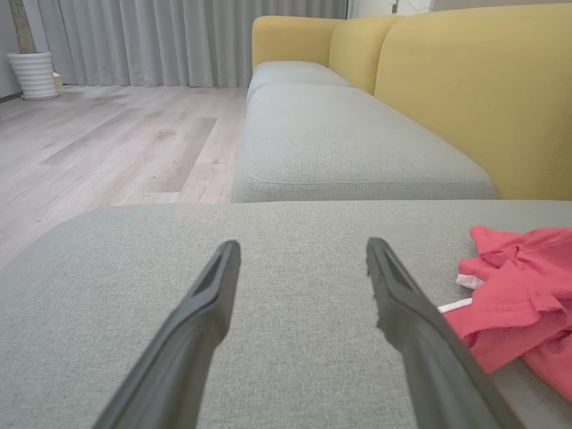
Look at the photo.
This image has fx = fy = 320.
closer to viewer the spot at pixel (94, 115) vs the spot at pixel (521, 247) = spot at pixel (521, 247)
distance camera to the spot at pixel (31, 342) (metres) = 0.250
sensor-to-spot at pixel (284, 104) distance (metres) = 1.065
camera-nearest of the spot at pixel (7, 137) and the spot at pixel (126, 63) = spot at pixel (7, 137)
distance from the spot at pixel (521, 247) to the spot at pixel (284, 104) (metres) = 0.912
the spot at pixel (7, 137) to the spot at pixel (126, 63) straight line (metres) = 1.943
the spot at pixel (12, 336) depth (metres) = 0.258
